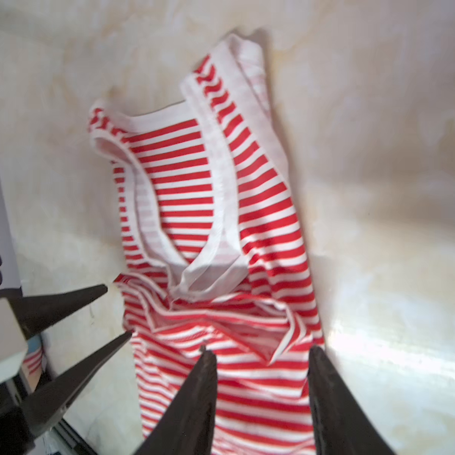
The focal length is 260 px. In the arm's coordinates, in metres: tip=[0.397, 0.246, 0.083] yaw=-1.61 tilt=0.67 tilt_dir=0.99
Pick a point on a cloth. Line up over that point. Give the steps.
Cloth: at (214, 283)
Where the gripper would land: (327, 288)
Error right in the picture ≈ -0.087 m
Error up in the picture ≈ -0.012 m
Picture right, in the arm's axes = (cos(yaw), sin(yaw)) = (cos(-1.61), sin(-1.61)) = (-0.039, -0.999)
Picture up, in the arm's axes = (-sin(yaw), cos(yaw)) = (0.999, -0.039)
Move = error right × picture right + error up × picture up = -0.087 × (-0.039, -0.999) + (-0.012) × (0.999, -0.039) = (-0.009, 0.087) m
New position = tip + move = (0.397, 0.246) + (-0.009, 0.087) = (0.388, 0.333) m
Distance to move = √((-0.009)² + 0.087²) = 0.087 m
Lined up already (within 0.02 m)? 0.087 ≥ 0.02, so no
